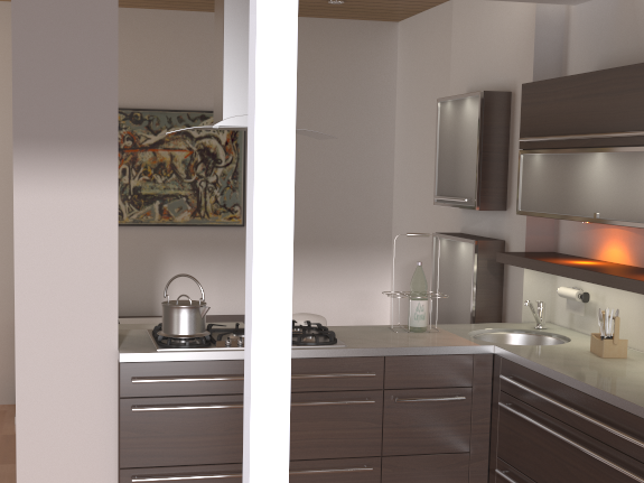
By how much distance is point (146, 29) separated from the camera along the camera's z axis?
22.1 ft

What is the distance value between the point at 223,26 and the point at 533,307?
1.91m

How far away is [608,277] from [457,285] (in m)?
1.48

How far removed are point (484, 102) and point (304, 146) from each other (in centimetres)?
225

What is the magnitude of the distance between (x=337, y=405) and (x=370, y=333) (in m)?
0.50

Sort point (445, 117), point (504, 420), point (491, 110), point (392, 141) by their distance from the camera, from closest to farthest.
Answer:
point (504, 420), point (491, 110), point (445, 117), point (392, 141)

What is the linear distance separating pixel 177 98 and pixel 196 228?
905 mm

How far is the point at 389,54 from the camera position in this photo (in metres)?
7.20

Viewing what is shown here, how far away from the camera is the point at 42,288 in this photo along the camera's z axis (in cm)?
385

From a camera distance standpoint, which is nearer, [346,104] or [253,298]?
[253,298]

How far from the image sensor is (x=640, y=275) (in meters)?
3.89

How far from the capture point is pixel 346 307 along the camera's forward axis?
7267mm

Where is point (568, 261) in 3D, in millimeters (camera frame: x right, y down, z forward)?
(1081, 90, 4416)

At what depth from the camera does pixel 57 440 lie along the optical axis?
154 inches

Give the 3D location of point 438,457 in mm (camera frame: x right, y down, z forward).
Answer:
(499, 928, 4255)

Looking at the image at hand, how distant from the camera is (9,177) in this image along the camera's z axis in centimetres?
659

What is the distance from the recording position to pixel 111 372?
3.95 metres

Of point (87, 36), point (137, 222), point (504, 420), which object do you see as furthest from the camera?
point (137, 222)

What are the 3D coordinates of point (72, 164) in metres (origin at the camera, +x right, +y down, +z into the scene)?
(-0.97, -0.30, 3.85)

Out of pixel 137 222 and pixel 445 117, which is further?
pixel 137 222

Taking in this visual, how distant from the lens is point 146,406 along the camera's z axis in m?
3.91

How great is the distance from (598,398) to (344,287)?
12.7 feet
